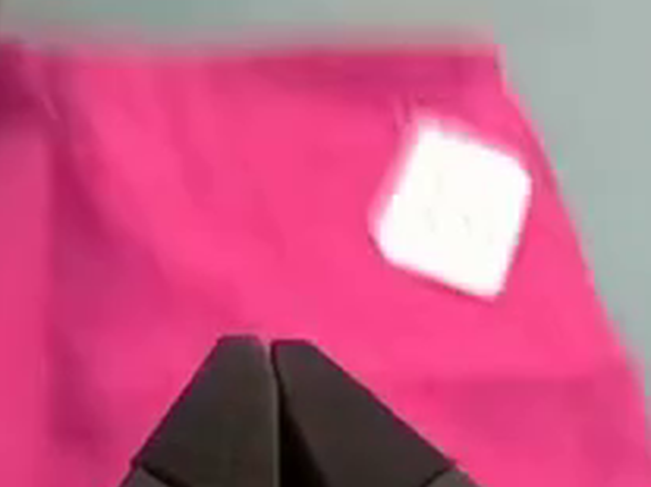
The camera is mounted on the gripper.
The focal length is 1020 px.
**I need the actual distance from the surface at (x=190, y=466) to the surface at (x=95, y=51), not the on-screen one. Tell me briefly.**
About 27.7 centimeters, straight-line.

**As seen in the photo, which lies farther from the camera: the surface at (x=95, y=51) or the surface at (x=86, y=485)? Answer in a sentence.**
The surface at (x=95, y=51), it's more distant.

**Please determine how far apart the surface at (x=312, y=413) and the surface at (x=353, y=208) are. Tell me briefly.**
~23.9 centimeters

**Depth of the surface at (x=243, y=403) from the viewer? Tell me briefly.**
8.7 centimeters.

